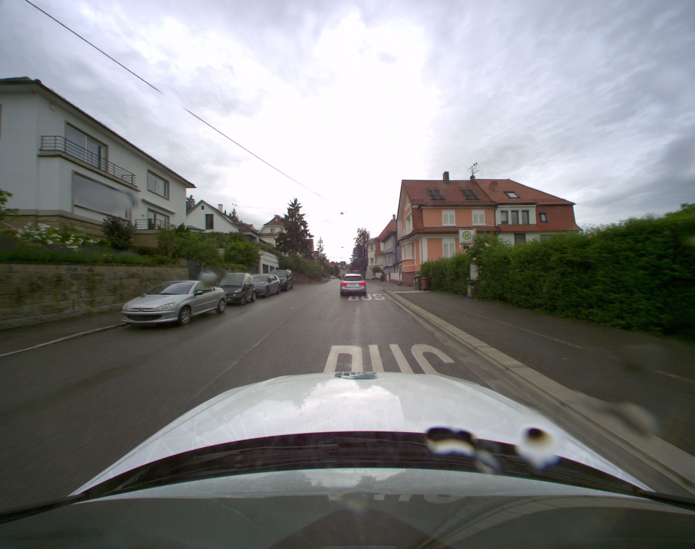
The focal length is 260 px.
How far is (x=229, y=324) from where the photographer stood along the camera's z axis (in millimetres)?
7967

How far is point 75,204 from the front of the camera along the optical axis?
14.1m

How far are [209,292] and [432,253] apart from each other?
2326cm

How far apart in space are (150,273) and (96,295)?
9.52 feet

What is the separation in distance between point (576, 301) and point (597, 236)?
5.66ft

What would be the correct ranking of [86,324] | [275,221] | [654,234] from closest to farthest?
[654,234]
[86,324]
[275,221]

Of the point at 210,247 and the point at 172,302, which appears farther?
the point at 210,247

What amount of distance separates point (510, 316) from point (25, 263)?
14.2 meters

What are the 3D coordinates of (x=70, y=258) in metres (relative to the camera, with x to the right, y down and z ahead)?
(-9.85, -0.50, 9.10)

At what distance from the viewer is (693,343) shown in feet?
14.6

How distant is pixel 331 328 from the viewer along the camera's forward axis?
23.9ft

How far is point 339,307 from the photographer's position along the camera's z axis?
11.6m

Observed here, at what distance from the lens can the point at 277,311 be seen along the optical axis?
1068cm

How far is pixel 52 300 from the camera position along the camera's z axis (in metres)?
8.34

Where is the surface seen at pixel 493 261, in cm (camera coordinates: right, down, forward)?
(563, -46, 1039)

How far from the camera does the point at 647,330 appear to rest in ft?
17.0

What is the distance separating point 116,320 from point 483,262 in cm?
1361

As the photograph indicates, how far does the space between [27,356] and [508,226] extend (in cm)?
3331

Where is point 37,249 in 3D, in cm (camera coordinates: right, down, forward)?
(-992, -73, 819)

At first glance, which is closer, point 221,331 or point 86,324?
point 221,331

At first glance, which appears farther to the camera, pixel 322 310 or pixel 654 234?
pixel 322 310

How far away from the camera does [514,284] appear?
9.09 metres

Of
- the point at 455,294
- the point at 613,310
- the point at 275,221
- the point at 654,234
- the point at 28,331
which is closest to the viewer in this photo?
the point at 654,234
